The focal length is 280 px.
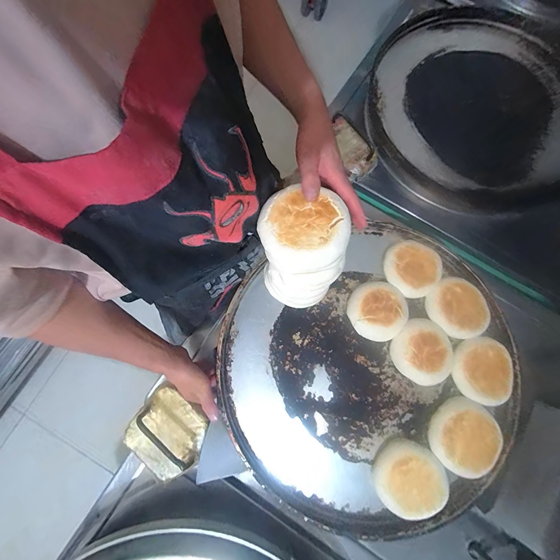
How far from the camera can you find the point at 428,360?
51.3 cm

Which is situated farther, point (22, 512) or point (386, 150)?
point (22, 512)

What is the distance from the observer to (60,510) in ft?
4.378

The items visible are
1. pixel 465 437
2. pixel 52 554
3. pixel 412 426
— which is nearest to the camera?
pixel 465 437

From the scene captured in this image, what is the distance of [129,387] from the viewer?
161.3 centimetres

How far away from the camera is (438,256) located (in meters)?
0.580

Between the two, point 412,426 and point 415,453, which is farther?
point 412,426

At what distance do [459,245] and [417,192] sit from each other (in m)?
0.159

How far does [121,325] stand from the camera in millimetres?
403

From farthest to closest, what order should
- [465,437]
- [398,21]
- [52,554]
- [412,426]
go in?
[52,554]
[398,21]
[412,426]
[465,437]

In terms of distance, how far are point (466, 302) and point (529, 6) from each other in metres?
0.977

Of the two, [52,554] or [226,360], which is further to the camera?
[52,554]

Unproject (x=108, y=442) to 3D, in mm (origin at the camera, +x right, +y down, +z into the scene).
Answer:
(-861, 815, 1406)

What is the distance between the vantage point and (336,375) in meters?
0.545

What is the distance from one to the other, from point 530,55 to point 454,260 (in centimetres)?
71.3

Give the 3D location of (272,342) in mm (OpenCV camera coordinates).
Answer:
(-14, 124, 558)

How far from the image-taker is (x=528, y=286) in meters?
0.643

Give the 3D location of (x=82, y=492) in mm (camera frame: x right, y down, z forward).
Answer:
(-901, 965, 1277)

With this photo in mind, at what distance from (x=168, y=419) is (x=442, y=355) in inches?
20.62

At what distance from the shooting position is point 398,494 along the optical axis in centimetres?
46.7

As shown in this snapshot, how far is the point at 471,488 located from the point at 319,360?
1.104 feet

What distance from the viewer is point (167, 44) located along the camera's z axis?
19.2cm

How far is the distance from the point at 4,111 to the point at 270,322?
470mm
